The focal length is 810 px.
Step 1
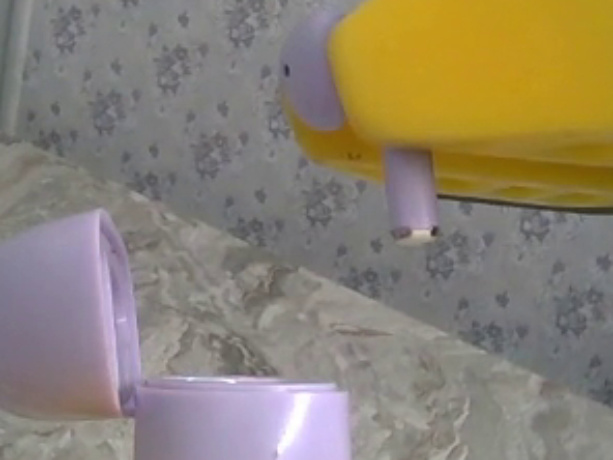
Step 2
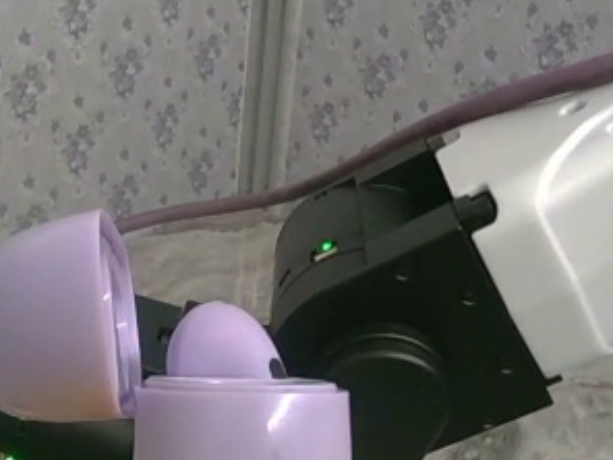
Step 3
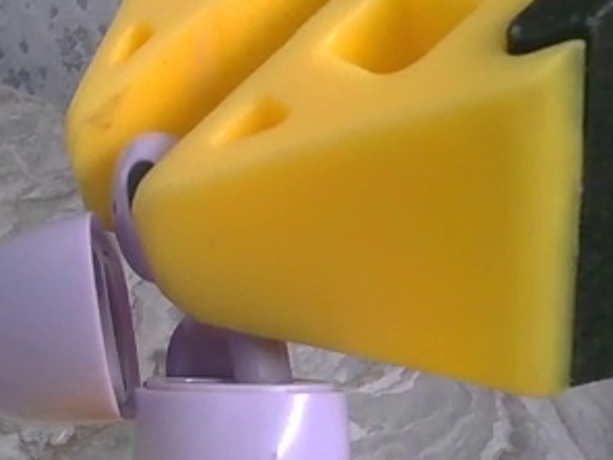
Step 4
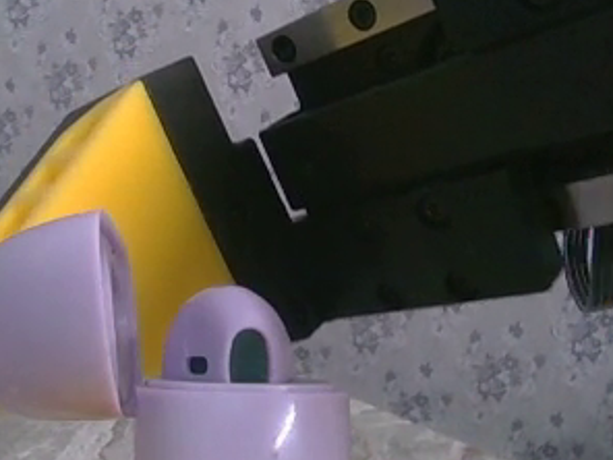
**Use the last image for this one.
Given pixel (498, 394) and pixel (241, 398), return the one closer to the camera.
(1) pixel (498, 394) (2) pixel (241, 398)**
2

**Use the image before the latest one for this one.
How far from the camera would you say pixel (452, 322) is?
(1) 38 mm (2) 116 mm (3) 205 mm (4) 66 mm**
4

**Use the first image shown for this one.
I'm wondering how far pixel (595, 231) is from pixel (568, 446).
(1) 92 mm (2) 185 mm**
2

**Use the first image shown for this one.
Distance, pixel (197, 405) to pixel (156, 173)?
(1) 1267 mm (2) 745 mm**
2

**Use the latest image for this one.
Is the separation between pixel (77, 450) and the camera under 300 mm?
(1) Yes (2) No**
2

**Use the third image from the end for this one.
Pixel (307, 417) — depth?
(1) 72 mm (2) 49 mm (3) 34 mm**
1

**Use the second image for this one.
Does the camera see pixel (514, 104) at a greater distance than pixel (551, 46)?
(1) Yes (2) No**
2

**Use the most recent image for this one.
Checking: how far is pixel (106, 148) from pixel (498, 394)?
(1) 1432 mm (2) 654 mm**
2

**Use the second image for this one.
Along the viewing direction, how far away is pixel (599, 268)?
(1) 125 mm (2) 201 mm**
2

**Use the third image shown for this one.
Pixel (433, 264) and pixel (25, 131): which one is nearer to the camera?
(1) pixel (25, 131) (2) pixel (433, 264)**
2

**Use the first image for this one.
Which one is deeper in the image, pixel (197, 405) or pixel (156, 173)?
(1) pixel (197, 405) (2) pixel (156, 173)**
2

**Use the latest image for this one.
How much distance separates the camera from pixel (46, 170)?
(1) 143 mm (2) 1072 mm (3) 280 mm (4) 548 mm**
1

